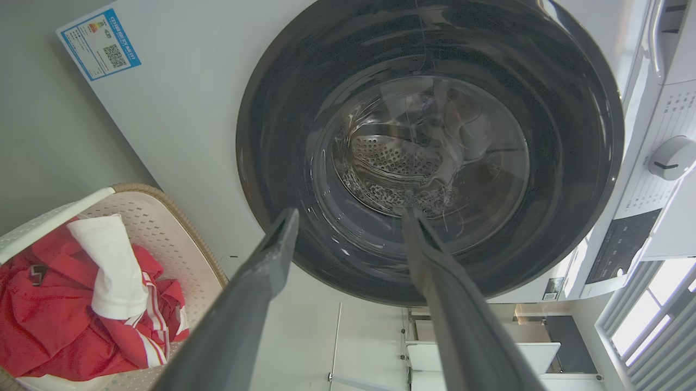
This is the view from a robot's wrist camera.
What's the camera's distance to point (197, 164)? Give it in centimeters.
About 43.0cm.
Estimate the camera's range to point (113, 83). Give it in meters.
About 0.367m.
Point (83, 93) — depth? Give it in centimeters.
About 39.5cm.
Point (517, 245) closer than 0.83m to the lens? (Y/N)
Y.
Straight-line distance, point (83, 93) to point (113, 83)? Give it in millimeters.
About 82mm.
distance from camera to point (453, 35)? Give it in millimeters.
About 265mm.
